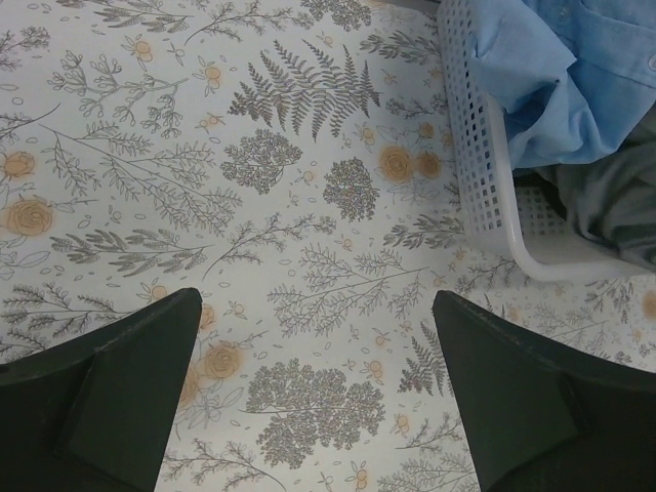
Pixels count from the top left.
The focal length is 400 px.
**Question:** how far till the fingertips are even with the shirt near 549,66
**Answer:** About 17.5 cm, forward only.

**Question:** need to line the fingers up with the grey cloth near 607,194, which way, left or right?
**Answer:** I'm going with right.

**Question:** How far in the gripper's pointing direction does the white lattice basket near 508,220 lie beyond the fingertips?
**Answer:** Around 14.2 cm forward.

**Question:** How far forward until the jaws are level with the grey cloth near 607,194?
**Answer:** Approximately 15.6 cm.

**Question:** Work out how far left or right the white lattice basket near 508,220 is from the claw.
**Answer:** Probably 15.2 cm right.

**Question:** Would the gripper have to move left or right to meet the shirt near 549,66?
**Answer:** Confirmed: right.

